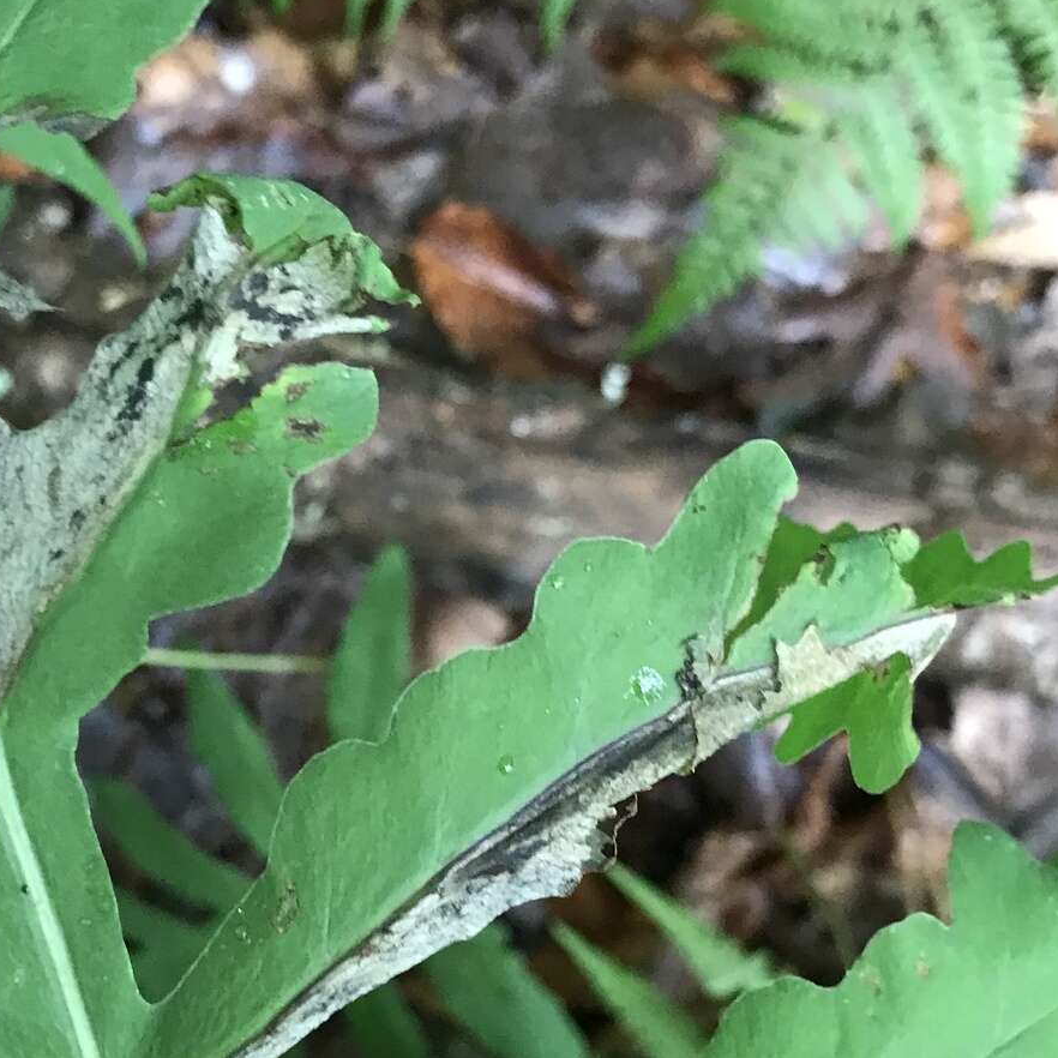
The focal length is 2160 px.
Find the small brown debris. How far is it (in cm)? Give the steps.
Position in the image: (492, 289)
Edge pixels: (426, 222), (545, 348)
Apparent span = sqrt((545 - 426)^2 + (348 - 222)^2) = 173 px
Actual span ≈ 3.9 cm
Depth = focal length * actual span / apparent span = 2160 * 3.9 / 173 = 48.7 cm
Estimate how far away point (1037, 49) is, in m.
0.45
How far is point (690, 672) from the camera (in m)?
0.27
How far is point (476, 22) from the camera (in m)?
0.51
